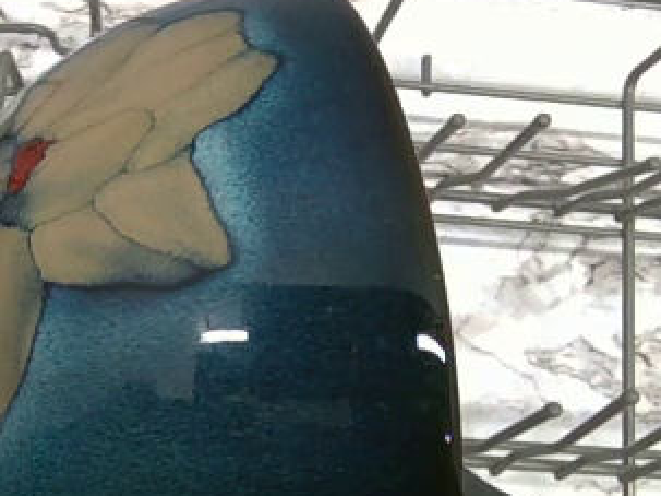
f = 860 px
What's the camera's distance to the spot at pixel <546, 420> in inches?
=> 14.8
distance from camera to the spot at pixel <635, 272> in inches?
=> 16.0
What's the range from the camera to the spot at pixel <546, 400> in inches?
=> 15.0
Where along the depth axis is the spot at pixel <507, 258>, counting from the camera in inches?
=> 15.5
Find the depth of the spot at pixel <339, 455>. Answer in inches.
=> 3.7
Length of the straight line joining the spot at pixel <546, 400> and the spot at pixel <339, 455> in inches?
=> 12.0
